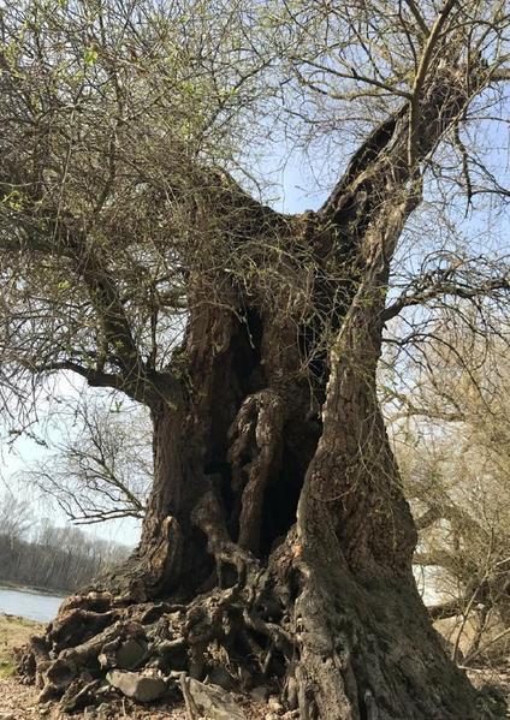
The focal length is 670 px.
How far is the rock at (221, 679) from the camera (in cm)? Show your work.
Edges: (208, 674), (232, 684)
Physical span ≈ 17.1 cm
Apparent span = √((232 − 208)² + (684 − 674)²) = 26 px
Distance = focal length × physical span / apparent span = 670 × 17.1 / 26 = 440.7 cm
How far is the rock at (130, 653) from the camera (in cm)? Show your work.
Edges: (116, 653), (147, 653)
Physical span ≈ 21.2 cm
Apparent span = 147 − 116 = 31 px
Distance = focal length × physical span / apparent span = 670 × 21.2 / 31 = 458.2 cm
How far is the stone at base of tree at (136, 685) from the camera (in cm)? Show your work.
Edges: (106, 679), (166, 684)
Physical span ≈ 39.0 cm
Apparent span = √((166 − 106)² + (684 − 679)²) = 60 px
Distance = focal length × physical span / apparent span = 670 × 39.0 / 60 = 435.5 cm
